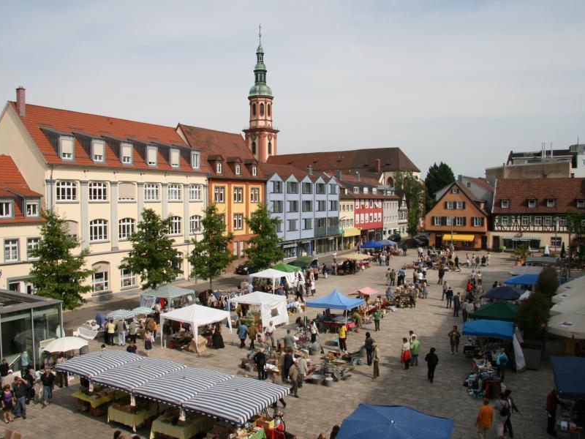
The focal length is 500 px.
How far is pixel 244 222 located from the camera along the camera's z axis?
162ft

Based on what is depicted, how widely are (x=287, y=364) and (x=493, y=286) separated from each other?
1940 centimetres

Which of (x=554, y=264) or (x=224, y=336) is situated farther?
(x=554, y=264)

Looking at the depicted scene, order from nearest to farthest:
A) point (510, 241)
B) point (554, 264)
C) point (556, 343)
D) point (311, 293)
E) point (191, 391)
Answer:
point (191, 391)
point (556, 343)
point (311, 293)
point (554, 264)
point (510, 241)

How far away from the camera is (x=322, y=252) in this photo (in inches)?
2517

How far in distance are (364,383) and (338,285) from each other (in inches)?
837

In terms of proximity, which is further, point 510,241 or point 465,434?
point 510,241

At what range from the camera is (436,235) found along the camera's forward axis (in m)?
66.2

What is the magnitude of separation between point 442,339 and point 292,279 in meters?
14.0

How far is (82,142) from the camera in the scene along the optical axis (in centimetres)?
3527

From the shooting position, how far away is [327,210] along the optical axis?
64.1 m

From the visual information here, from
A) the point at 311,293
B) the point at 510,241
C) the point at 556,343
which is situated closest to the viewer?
the point at 556,343

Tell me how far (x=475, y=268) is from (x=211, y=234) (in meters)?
27.1

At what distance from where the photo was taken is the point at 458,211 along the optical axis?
63770mm

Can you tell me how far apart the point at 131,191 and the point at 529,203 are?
47.1 meters

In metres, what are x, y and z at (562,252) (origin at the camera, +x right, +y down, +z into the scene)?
(26.52, 3.20, 49.66)

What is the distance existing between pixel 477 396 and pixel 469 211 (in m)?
49.6

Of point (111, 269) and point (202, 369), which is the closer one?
point (202, 369)

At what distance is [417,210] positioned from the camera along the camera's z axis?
8006 centimetres

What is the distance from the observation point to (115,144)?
37.3 meters

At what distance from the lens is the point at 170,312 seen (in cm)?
2297

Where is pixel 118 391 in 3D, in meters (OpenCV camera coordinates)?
(-5.45, 5.41, 15.50)

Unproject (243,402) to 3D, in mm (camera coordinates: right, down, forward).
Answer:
(-1202, 4519, 12261)
